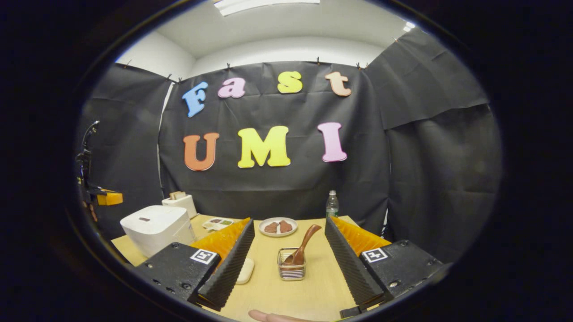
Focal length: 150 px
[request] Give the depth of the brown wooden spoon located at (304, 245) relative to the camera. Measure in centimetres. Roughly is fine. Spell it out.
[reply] Thirty-five centimetres
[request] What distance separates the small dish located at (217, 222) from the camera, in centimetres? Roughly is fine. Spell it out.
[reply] Seventy-one centimetres
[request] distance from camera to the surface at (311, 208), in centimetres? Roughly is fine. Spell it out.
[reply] Ninety centimetres
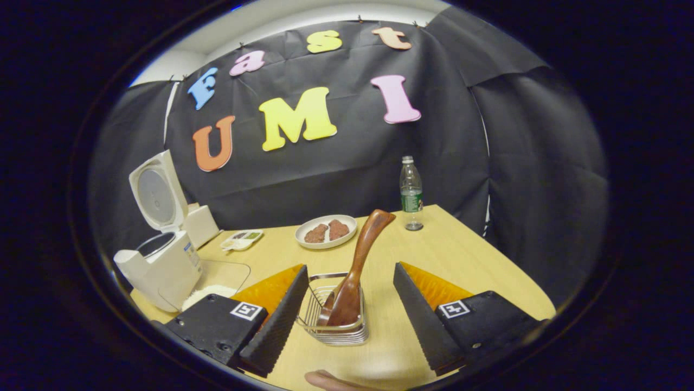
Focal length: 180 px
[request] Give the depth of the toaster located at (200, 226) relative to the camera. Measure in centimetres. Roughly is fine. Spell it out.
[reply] Fifty-six centimetres
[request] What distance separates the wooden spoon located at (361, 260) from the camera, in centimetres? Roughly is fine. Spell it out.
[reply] Nineteen centimetres
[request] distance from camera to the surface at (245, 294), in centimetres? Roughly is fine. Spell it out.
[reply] Eight centimetres
